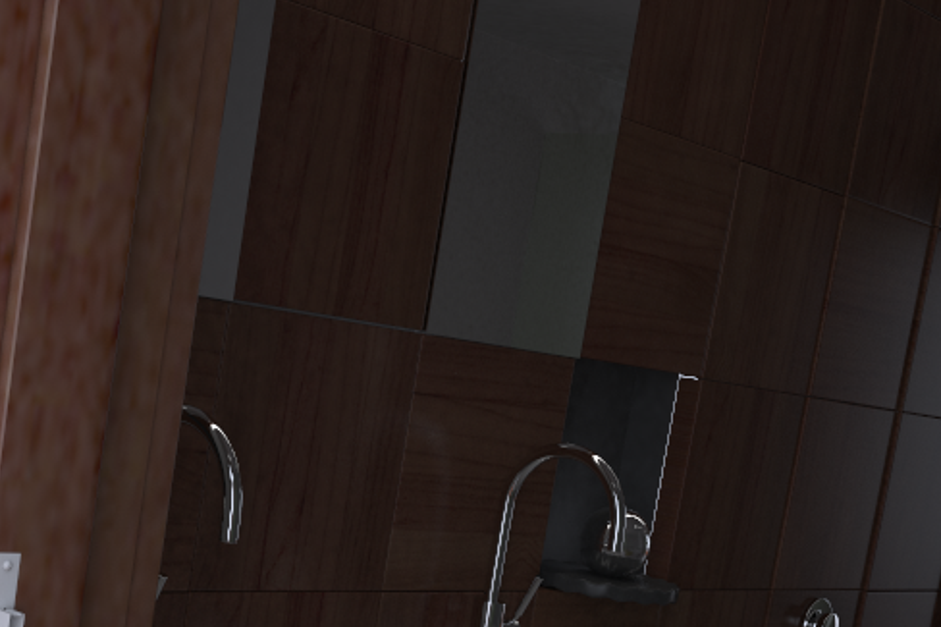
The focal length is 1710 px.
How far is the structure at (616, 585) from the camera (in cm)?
243.9
